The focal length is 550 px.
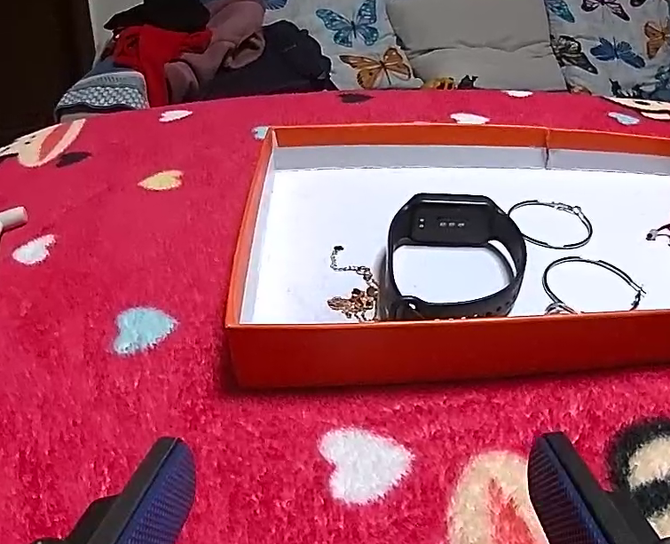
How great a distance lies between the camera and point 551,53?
68.08 inches

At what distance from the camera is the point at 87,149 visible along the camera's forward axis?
43.2 cm

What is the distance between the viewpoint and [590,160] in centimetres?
34.5

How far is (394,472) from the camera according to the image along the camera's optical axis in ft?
0.552

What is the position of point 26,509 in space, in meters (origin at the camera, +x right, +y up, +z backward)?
(-0.108, -0.081, -0.154)

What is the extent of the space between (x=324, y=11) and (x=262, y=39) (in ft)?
0.900

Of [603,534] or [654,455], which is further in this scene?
[654,455]

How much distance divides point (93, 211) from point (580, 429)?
306 mm

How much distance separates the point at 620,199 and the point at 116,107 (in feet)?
3.799

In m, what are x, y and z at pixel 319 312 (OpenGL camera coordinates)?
(-0.007, -0.018, -0.235)

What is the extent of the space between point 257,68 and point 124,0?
80.4cm

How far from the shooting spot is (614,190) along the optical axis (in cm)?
32.8

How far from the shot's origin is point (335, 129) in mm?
338

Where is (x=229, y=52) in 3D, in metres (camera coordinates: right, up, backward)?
(-0.303, 0.623, -1.446)

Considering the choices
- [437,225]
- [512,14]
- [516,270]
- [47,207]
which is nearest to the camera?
[516,270]

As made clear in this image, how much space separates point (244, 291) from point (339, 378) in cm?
5.4

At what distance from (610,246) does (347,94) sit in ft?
1.024

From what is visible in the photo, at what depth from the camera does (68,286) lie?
0.264m

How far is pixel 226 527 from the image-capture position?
0.153m

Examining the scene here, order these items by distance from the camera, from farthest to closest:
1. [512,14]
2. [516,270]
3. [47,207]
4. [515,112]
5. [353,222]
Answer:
[512,14] > [515,112] > [47,207] > [353,222] > [516,270]

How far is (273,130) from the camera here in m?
0.336

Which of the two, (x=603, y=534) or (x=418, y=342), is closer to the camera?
(x=603, y=534)

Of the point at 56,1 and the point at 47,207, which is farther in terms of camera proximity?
the point at 56,1
